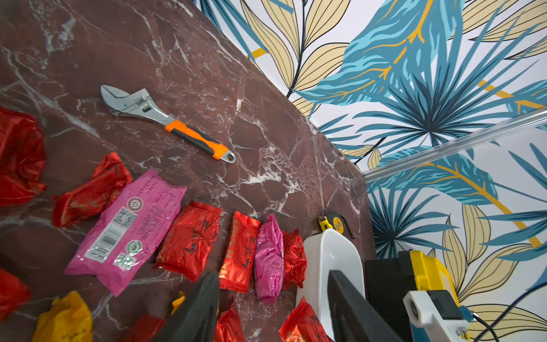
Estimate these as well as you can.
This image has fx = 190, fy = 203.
Prompt: Say how far the tool tip is from the red tea bag at <236, 271>. [mm]
Response: 220

